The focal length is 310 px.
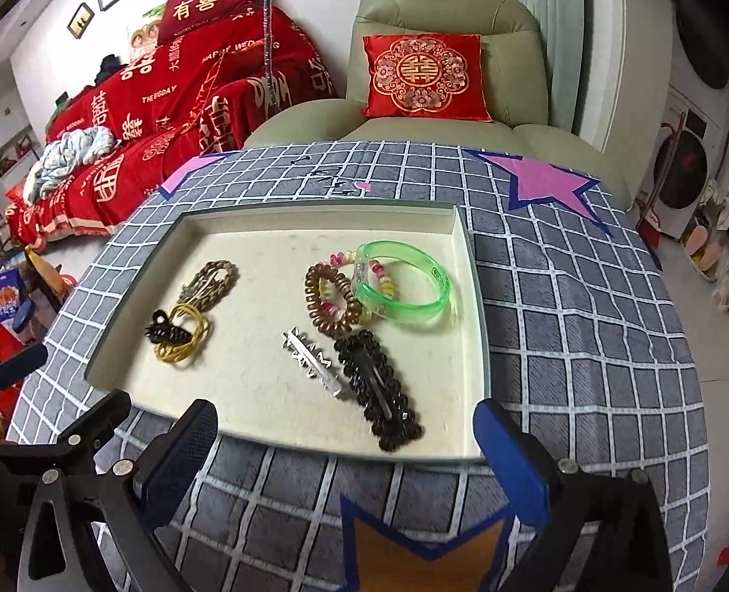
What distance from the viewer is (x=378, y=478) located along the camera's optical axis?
0.152 meters

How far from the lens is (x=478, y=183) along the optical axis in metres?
0.345

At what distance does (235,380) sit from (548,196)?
0.410m

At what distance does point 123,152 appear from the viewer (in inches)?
40.94

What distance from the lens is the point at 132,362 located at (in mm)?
204

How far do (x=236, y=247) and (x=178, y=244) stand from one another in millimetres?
73

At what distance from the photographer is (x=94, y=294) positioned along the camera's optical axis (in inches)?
10.57

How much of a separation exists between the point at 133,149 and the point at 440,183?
1.434 m

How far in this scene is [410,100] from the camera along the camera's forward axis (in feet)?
2.636

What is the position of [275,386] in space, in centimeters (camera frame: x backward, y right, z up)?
(-19.0, -5.9, -6.0)

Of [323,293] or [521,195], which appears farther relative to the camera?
[521,195]

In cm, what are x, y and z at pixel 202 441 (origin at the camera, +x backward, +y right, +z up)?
(-8.8, -5.7, -5.1)

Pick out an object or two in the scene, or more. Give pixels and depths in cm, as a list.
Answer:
- shallow rectangular tray (479,325): 18.1 cm
- tiny pink scrap (361,185): 34.5 cm
- grey cloth (575,335): 20.2 cm

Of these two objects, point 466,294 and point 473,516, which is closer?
point 473,516

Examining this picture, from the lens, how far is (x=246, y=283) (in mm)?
251

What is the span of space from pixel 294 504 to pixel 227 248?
244 mm

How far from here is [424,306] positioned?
193 mm

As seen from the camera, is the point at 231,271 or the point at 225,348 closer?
the point at 225,348
